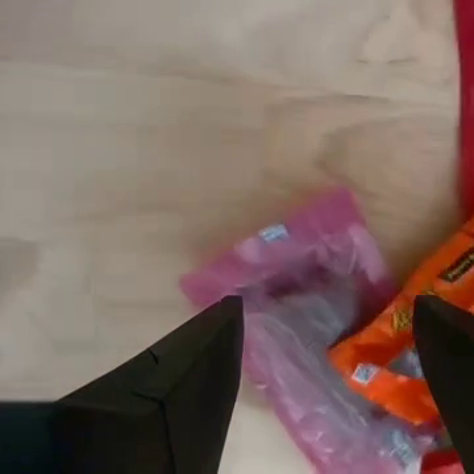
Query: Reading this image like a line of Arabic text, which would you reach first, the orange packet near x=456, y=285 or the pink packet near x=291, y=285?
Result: the orange packet
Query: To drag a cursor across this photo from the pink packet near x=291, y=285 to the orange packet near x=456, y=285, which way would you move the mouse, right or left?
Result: right
